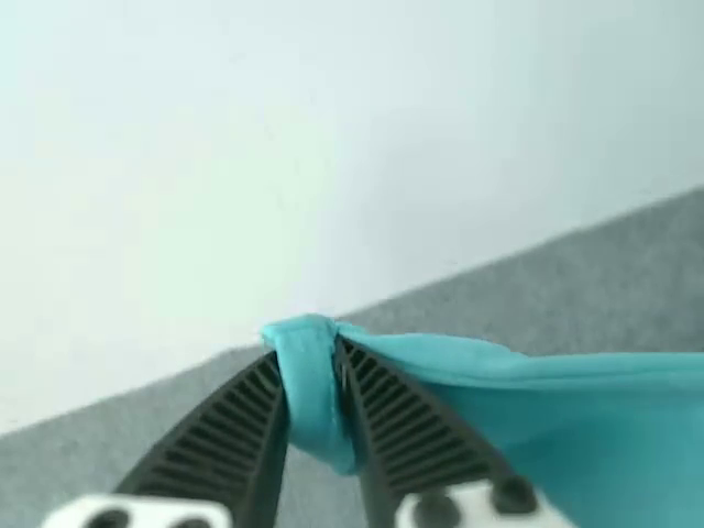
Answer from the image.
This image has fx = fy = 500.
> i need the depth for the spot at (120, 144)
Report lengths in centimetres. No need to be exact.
42 centimetres.
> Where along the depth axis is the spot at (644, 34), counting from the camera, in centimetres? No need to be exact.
45 centimetres.
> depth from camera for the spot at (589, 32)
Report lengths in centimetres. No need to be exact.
45 centimetres.
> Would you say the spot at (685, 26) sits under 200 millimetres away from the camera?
No.
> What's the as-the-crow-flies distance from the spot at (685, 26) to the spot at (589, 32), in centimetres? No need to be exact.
9 centimetres.
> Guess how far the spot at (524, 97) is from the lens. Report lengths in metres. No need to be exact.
0.48 metres.
